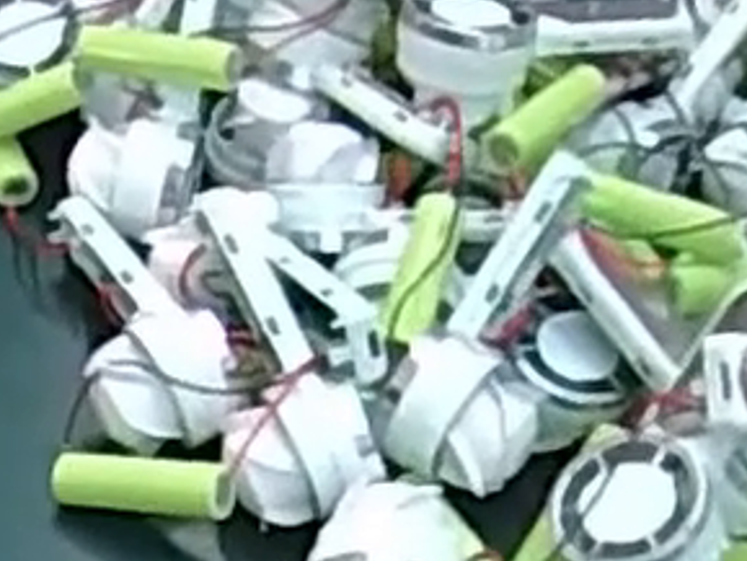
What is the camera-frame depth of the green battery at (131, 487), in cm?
47.1
